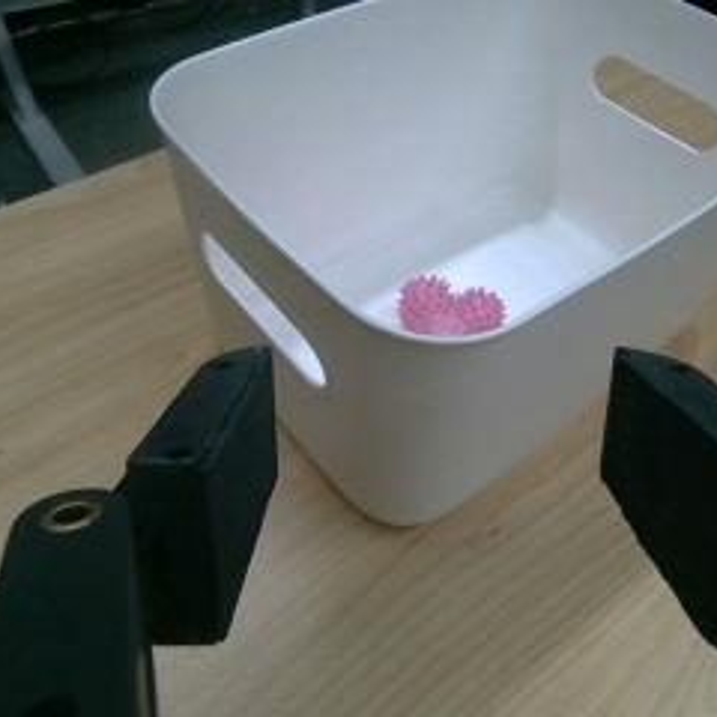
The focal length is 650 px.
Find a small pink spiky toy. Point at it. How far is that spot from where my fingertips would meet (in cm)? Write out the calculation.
Where the fingertips would meet: at (435, 402), depth ≈ 11.4 cm
Small pink spiky toy: at (452, 306), depth ≈ 33.8 cm
Forward = object depth - fingertip depth = 33.8 - 11.4 = 22.4 cm
Right of the fingertips ≈ 2.8 cm
Down from the fingertips ≈ -3.5 cm
Total distance = √(forward² + right² + down²) = √(22.4² + 2.8² + (-3.5)²) = 22.8 cm
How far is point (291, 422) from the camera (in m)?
0.30
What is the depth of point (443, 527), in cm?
30.2
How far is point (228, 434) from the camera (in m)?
0.08
